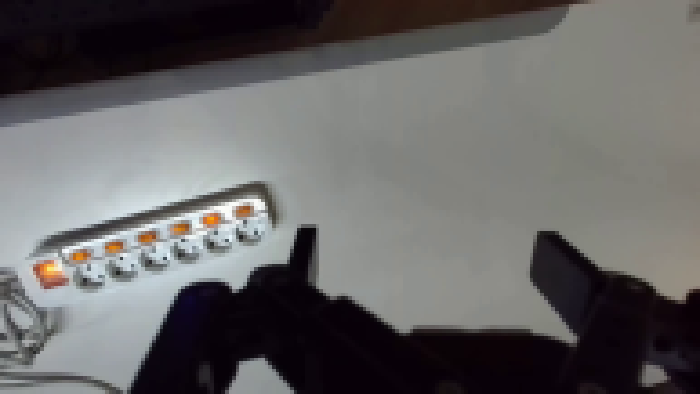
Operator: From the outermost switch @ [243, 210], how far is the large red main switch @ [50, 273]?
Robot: About 24.8cm.
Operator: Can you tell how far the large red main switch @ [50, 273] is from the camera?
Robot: About 50.3cm.
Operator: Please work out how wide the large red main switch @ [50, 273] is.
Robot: About 3.1cm.
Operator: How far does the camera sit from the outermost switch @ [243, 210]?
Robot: About 53.1cm.
